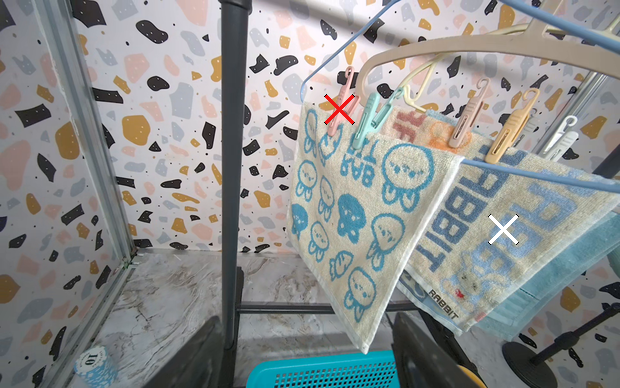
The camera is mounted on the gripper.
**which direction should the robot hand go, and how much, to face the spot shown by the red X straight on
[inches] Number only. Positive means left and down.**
-1.7, -2.3

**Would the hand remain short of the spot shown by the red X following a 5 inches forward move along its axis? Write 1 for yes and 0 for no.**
1

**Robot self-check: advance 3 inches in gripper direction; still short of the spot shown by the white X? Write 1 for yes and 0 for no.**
1

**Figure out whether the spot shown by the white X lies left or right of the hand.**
right

